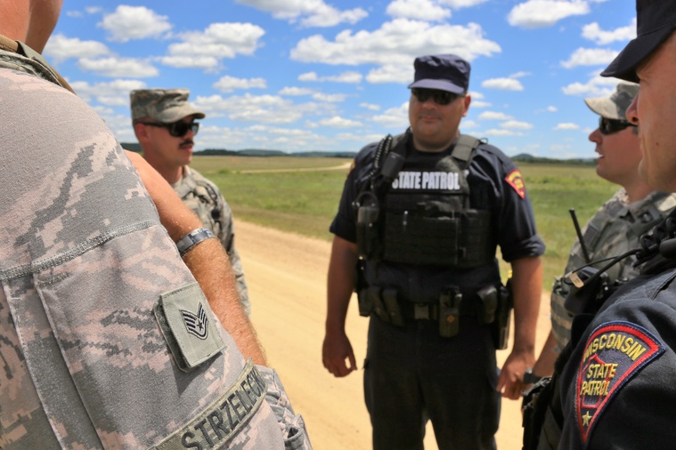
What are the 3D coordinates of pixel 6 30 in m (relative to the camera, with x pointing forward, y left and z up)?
(1.16, 0.66, 0.39)

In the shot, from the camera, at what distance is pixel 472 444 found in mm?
3377

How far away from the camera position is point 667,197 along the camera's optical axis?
2.90 m

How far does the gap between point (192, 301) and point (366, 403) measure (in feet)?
9.62

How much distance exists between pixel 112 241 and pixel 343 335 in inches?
124

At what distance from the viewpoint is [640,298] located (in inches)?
44.6

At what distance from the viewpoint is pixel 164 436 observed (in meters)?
0.90

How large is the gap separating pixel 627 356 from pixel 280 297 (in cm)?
720

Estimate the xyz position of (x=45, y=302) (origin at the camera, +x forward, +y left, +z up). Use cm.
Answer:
(85, 42, -11)

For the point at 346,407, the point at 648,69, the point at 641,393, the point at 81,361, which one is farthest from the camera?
the point at 346,407

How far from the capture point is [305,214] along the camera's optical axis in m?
19.6

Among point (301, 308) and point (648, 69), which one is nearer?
point (648, 69)

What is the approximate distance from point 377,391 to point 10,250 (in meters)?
2.95

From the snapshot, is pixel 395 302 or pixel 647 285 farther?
pixel 395 302

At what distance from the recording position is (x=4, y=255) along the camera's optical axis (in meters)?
0.85

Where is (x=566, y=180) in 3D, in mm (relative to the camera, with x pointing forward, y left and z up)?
(57304, -23506, 4615)

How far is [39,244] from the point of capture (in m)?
0.85

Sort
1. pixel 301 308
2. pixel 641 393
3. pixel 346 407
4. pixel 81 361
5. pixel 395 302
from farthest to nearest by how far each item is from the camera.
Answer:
pixel 301 308 > pixel 346 407 > pixel 395 302 > pixel 641 393 > pixel 81 361

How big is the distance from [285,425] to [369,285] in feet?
8.10

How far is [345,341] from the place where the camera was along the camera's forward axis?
3.94 meters

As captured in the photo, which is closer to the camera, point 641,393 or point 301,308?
point 641,393

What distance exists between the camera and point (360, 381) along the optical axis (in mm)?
5379

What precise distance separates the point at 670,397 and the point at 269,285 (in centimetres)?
790
